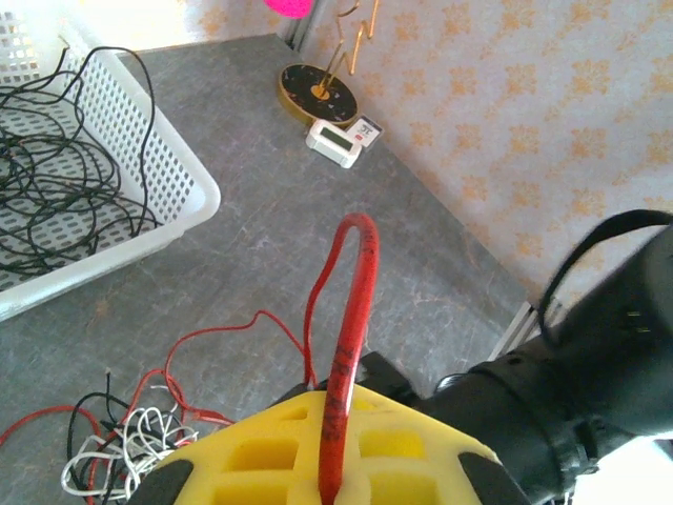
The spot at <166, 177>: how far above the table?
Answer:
The spot at <166, 177> is 2.6 inches above the table.
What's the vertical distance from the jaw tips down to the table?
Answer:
To bring its tips level with the table, the hand must descend 14.2 inches.
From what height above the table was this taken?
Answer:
The lens's height over the table is 17.6 inches.
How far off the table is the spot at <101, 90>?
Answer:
The spot at <101, 90> is 2.6 inches above the table.
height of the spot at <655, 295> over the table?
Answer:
The spot at <655, 295> is 15.4 inches above the table.
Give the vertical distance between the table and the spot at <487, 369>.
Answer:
Measured up from the table, the spot at <487, 369> is at 12.2 inches.
